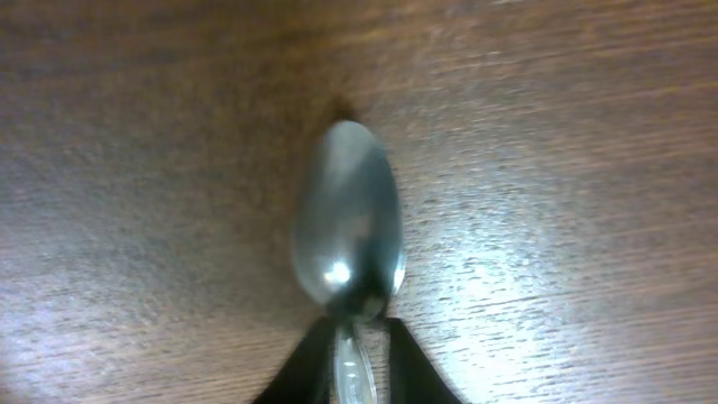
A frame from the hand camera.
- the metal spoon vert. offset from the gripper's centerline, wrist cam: up: 1 inch
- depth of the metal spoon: 3 inches
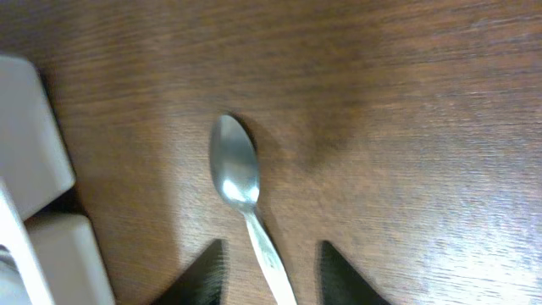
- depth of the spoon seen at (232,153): 5 inches
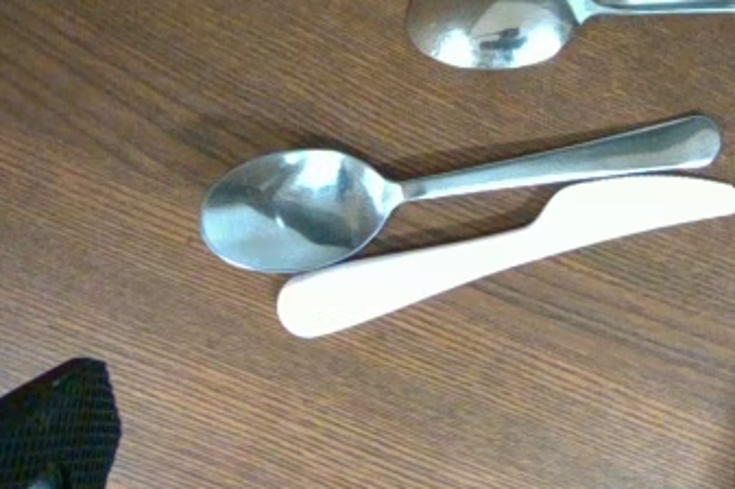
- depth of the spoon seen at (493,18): 10 inches
